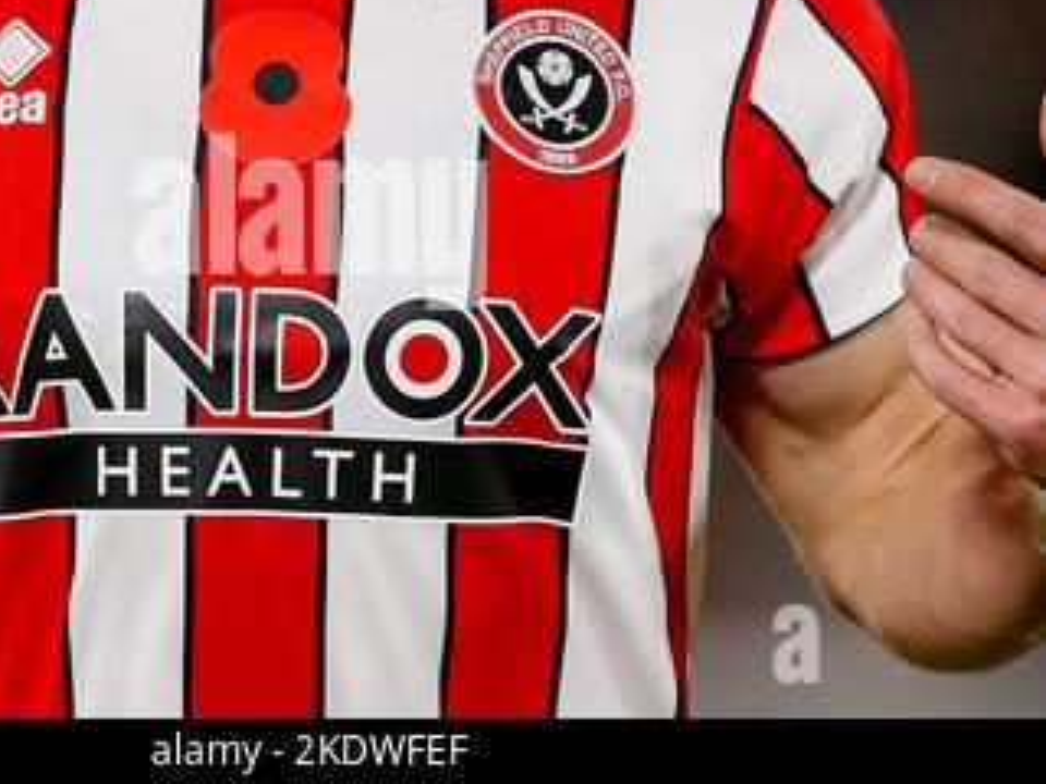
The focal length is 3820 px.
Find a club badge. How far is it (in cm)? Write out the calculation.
Location: (557, 93)
Edge pixels: (501, 27), (612, 158)
Span in pixels = sqrt((612 - 501)**2 + (158 - 27)**2) = 172 px
Real span ~ 8.0 cm
Depth = focal length * real span / span in pixels = 3820 * 8.0 / 172 = 177.7 cm
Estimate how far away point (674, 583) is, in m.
1.79
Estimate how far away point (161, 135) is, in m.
1.78
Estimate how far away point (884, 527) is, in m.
1.80
